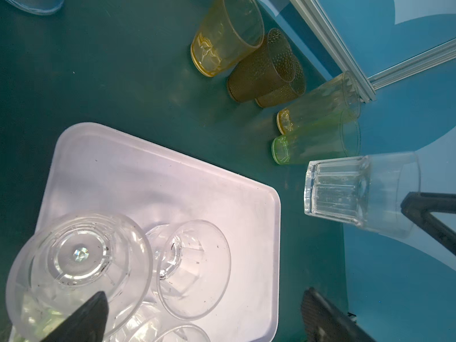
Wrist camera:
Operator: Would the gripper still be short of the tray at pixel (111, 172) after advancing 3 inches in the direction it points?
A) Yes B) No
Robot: A
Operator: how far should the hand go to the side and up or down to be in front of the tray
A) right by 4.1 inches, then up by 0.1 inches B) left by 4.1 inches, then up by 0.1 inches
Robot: B
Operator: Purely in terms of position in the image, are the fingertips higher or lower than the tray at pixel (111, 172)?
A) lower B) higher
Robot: A
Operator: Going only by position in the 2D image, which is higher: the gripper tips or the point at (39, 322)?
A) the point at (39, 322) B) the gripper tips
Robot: B
